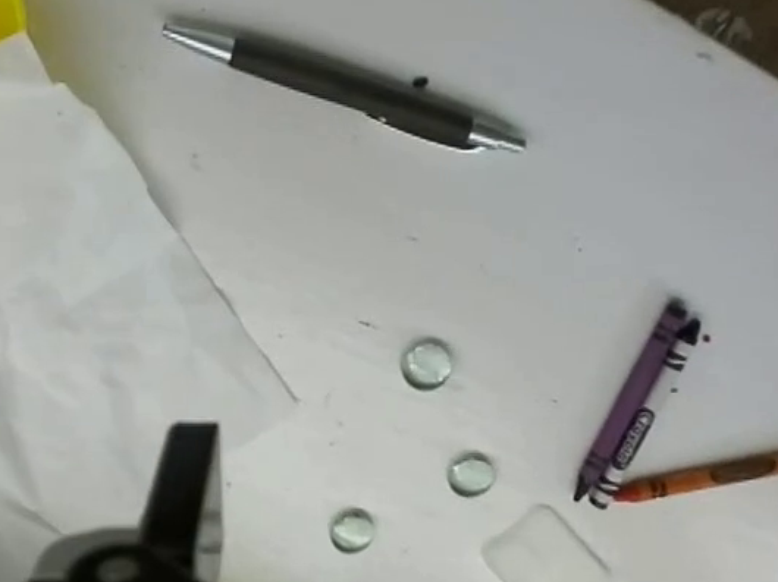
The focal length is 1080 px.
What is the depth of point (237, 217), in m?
0.40
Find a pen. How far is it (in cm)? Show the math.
Location: (267, 59)
Opposite edges: (181, 23), (519, 150)
Apparent size = sqrt((519 - 181)^2 + (150 - 23)^2) = 361 px
Physical size ≈ 13.1 cm
Distance from the camera = focal length * physical size / apparent size = 1080 * 13.1 / 361 = 39.2 cm
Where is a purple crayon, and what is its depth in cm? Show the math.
Location: (646, 371)
Opposite edges: (579, 499), (682, 302)
Apparent size = sqrt((682 - 579)^2 + (499 - 302)^2) = 222 px
Physical size ≈ 9.2 cm
Distance from the camera = focal length * physical size / apparent size = 1080 * 9.2 / 222 = 44.8 cm
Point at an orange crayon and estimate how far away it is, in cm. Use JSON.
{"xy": [744, 469], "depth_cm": 45.5}
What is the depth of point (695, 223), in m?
0.42
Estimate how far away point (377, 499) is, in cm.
45.0
